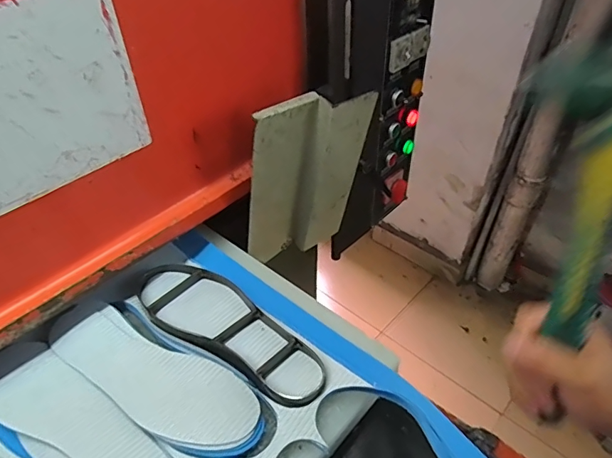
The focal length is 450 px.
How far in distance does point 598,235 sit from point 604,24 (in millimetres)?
1189

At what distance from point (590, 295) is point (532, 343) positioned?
1519 mm

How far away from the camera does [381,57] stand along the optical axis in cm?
67.2

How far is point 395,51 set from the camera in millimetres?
689

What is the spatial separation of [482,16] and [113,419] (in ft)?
4.407

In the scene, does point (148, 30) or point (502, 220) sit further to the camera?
point (502, 220)

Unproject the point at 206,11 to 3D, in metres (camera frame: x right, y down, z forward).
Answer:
(-0.111, -0.241, 0.495)

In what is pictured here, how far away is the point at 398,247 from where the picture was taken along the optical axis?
202.7cm

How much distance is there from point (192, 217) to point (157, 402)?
0.230 metres

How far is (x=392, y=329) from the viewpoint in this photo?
180.0 cm

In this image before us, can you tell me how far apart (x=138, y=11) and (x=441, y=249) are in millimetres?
1670

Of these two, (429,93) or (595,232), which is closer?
(595,232)

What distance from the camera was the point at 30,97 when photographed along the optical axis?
1.294 ft

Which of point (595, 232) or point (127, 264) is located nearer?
point (595, 232)

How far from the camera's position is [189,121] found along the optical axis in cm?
53.9

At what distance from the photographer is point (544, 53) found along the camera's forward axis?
1.292m

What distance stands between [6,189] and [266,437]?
0.347 m

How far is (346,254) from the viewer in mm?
2028

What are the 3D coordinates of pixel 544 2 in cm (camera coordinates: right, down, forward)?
(63.0, -59.8, 117.8)

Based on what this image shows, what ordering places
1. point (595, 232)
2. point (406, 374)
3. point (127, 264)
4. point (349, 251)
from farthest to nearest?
point (349, 251)
point (406, 374)
point (127, 264)
point (595, 232)

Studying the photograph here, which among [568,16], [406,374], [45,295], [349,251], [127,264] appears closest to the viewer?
[45,295]

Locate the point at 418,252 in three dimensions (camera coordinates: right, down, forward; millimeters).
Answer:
(502, 103, 1988)

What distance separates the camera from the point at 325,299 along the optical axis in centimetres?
193.9
